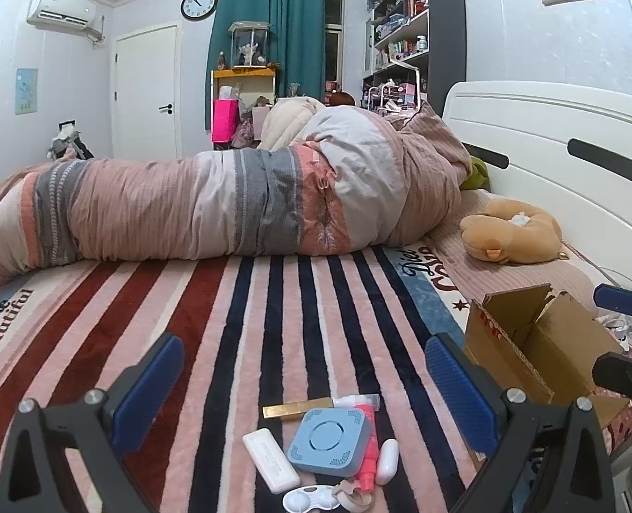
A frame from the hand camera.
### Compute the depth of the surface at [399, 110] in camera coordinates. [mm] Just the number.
1560

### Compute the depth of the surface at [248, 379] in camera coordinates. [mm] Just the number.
376

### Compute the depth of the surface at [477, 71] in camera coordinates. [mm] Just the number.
1147

